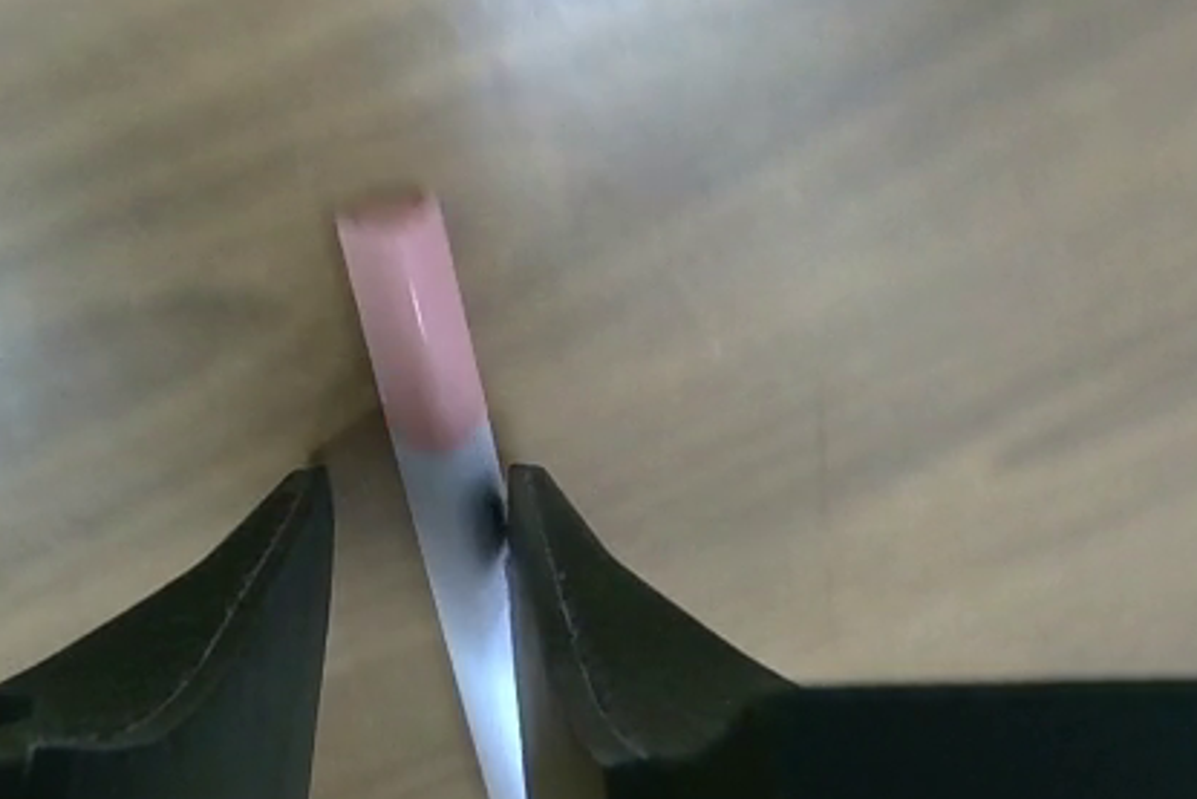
depth from camera for the orange-pink cap
Roughly is fine.
13 cm
I'd like the real length of the orange-pink cap, please. Roughly is fine.
3 cm
the orange-pink cap broader than 3 cm
no
